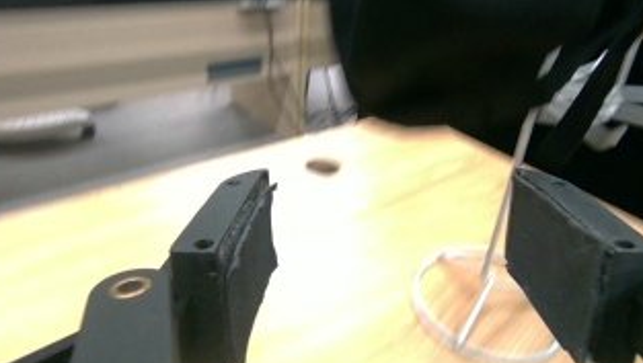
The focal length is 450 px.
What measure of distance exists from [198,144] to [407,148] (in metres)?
1.29

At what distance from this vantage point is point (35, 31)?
3.905 ft

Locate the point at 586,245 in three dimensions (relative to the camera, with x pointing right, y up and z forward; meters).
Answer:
(0.045, -0.011, 0.073)

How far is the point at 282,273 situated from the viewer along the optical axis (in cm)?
42.0

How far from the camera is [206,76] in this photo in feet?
5.01

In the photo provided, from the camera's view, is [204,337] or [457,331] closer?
[204,337]

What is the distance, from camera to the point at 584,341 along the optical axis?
0.07 m

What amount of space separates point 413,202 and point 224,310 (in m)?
0.48

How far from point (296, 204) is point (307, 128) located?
4.546 ft

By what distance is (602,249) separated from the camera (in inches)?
2.71

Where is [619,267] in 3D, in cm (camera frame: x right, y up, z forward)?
(4.7, -1.4, 6.8)

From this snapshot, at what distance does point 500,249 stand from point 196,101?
76.20 inches

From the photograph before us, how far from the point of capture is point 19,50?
118.9cm

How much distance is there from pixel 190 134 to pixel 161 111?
0.27 m

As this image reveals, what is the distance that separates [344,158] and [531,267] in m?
0.53

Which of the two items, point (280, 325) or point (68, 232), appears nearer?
point (280, 325)

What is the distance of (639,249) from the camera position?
0.07 m

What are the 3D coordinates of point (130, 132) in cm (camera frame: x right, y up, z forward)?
(-77.6, 20.2, 185.0)

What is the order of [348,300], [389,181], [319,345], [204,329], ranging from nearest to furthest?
[204,329], [319,345], [348,300], [389,181]

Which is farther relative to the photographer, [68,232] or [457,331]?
[68,232]

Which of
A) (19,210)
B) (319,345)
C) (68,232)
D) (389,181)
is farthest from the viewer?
(19,210)

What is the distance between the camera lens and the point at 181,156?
169.7cm

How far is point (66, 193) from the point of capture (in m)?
1.46
